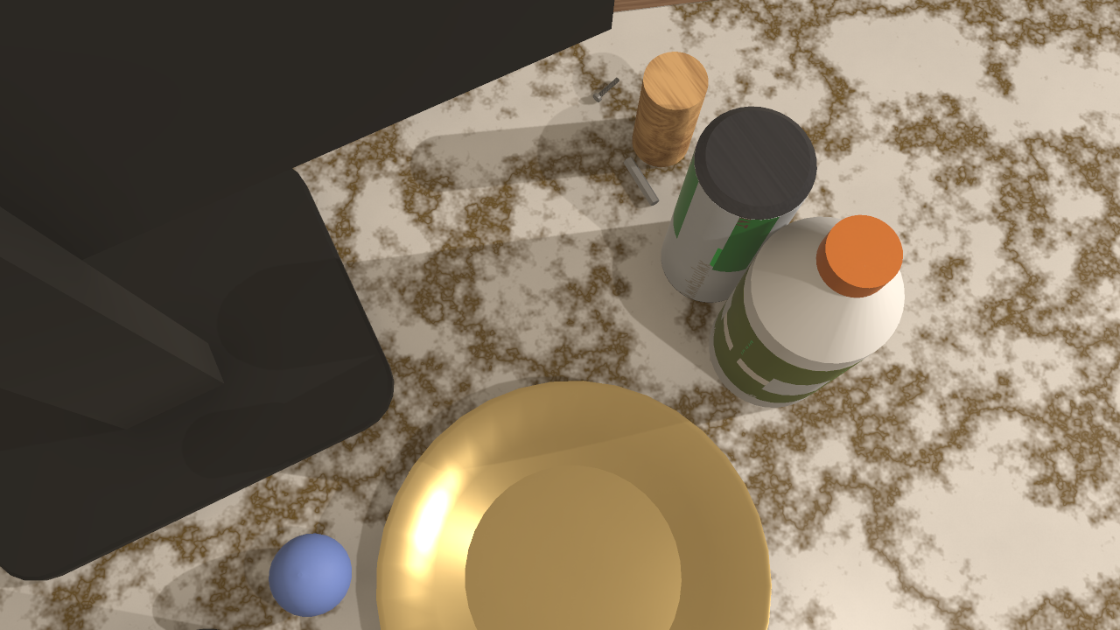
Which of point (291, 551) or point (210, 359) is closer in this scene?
point (291, 551)

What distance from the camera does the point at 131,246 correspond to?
19.93 inches

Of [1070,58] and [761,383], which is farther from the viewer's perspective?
[1070,58]

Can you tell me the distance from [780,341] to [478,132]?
0.238m

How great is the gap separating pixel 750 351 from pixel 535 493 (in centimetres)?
13.8

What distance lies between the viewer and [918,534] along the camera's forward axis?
1.567 feet

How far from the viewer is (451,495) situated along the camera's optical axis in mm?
469

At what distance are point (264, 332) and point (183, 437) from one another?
69mm

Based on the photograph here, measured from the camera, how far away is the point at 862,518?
1.573ft

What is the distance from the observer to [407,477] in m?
0.461

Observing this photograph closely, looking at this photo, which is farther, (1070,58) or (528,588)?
(1070,58)

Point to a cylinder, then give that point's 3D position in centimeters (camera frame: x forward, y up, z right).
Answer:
[668, 108], at (46.7, 10.6, 5.6)

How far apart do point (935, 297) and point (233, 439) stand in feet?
1.290

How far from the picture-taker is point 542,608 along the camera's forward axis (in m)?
0.462

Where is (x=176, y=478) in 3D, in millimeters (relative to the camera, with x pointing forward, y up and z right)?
(472, -85, -200)

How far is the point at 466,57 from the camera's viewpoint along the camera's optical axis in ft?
1.182

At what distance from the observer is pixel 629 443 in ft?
1.568

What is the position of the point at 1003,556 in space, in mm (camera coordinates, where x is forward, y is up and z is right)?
(475, -126, 232)
